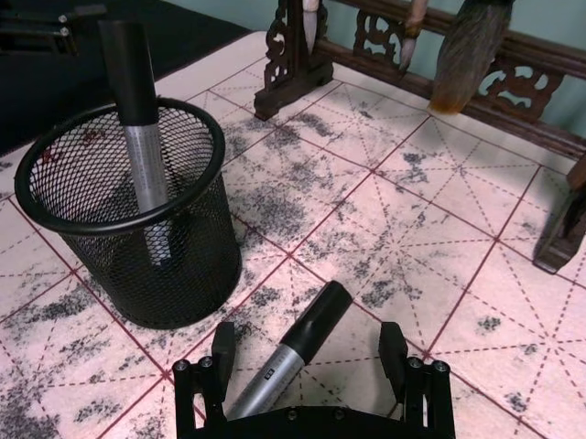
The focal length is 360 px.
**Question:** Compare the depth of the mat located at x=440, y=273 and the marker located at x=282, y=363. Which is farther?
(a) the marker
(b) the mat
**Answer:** b

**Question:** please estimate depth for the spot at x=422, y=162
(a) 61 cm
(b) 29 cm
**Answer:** b

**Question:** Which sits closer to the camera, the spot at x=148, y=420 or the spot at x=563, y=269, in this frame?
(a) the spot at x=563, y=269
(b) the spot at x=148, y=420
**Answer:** b

